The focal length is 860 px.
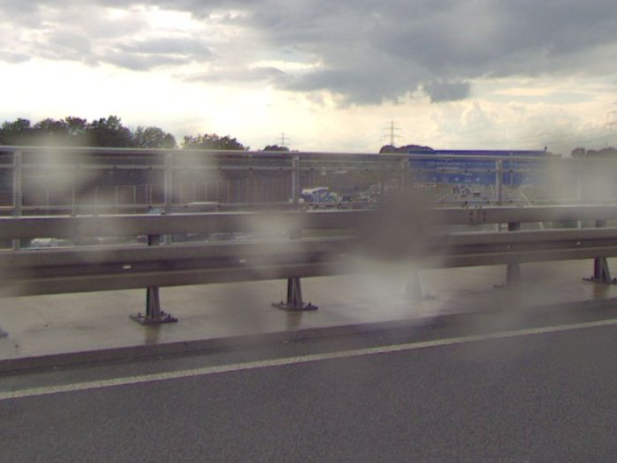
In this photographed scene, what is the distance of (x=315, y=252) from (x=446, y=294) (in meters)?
1.46

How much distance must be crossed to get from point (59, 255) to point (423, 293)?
3530 millimetres

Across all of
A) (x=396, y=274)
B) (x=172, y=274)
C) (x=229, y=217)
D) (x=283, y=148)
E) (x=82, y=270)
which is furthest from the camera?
(x=283, y=148)

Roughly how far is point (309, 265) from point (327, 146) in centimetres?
438

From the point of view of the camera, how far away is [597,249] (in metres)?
9.68

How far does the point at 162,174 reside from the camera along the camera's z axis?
34.1 ft

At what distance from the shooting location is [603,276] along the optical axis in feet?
31.7

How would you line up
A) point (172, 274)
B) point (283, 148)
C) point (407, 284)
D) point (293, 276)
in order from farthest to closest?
1. point (283, 148)
2. point (407, 284)
3. point (293, 276)
4. point (172, 274)

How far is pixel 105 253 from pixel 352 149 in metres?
5.95

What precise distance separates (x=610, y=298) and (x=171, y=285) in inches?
167

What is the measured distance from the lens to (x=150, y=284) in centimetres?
700

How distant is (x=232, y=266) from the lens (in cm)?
703

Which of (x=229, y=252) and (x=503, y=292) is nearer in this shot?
(x=229, y=252)

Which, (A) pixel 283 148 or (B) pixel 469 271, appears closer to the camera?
(B) pixel 469 271

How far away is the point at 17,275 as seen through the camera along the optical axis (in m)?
6.11

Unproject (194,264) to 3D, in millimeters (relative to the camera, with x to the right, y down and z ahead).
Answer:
(-911, 248, 6861)

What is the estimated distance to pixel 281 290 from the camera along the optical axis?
7.87 metres

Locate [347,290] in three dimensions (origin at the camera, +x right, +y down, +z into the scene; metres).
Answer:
(0.35, 0.51, 8.04)

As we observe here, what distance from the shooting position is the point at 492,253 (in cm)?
852

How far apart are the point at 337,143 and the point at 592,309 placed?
4.41 meters

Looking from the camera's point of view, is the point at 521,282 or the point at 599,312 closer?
the point at 599,312

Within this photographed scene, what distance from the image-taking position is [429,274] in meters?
9.18

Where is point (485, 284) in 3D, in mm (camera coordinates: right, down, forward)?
(1739, 491, 8700)
